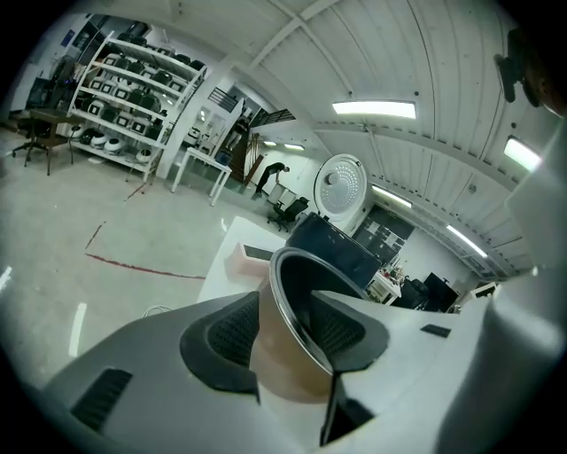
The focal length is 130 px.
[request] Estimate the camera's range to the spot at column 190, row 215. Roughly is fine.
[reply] 1.6 metres.
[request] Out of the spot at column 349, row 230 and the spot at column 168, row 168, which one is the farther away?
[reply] The spot at column 349, row 230.
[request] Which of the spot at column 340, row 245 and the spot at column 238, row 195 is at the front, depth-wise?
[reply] The spot at column 340, row 245.
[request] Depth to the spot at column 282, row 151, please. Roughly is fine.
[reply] 5.2 metres.
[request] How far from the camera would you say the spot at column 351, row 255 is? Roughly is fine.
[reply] 0.3 metres.
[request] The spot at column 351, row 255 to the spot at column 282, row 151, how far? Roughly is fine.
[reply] 5.9 metres.
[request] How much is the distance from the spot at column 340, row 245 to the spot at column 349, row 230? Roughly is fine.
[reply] 5.0 metres.
